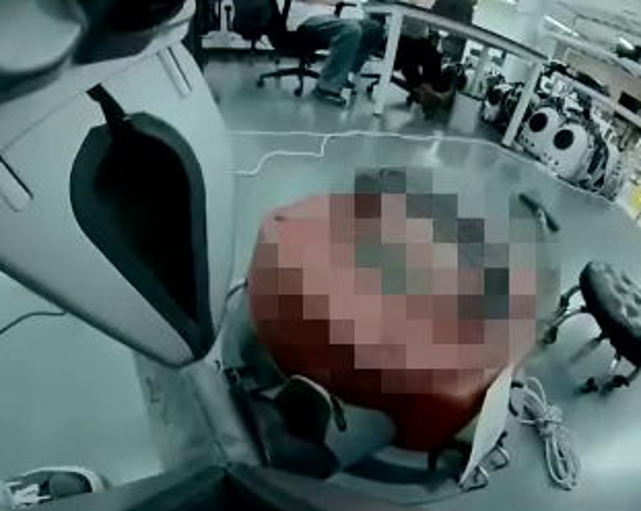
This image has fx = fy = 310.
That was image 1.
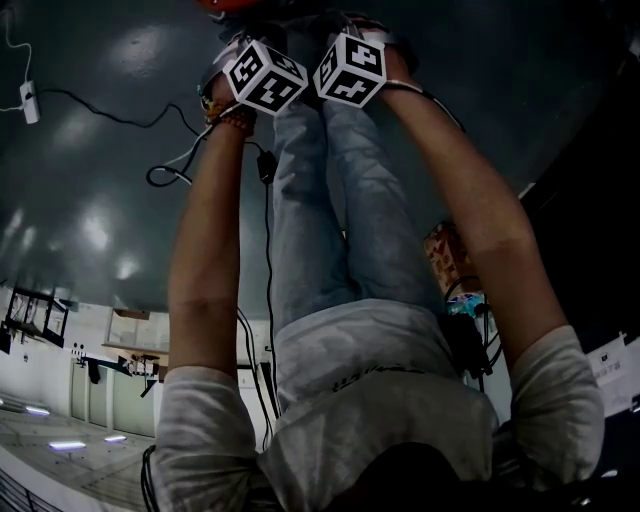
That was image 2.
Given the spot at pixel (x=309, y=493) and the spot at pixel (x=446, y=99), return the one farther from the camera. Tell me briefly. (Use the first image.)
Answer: It would be the spot at pixel (x=446, y=99).
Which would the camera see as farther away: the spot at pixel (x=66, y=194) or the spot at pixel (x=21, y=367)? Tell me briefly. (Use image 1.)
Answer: The spot at pixel (x=21, y=367) is the farther one.
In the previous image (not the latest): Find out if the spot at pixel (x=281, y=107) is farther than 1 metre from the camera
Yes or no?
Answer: yes
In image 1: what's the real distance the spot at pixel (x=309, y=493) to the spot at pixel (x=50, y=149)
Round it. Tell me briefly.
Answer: I'd say 0.11 metres.
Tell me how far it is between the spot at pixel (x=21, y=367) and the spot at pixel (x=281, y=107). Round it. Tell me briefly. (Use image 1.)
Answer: My estimate is 1.92 metres.
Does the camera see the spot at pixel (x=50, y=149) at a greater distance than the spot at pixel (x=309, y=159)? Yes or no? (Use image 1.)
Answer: no
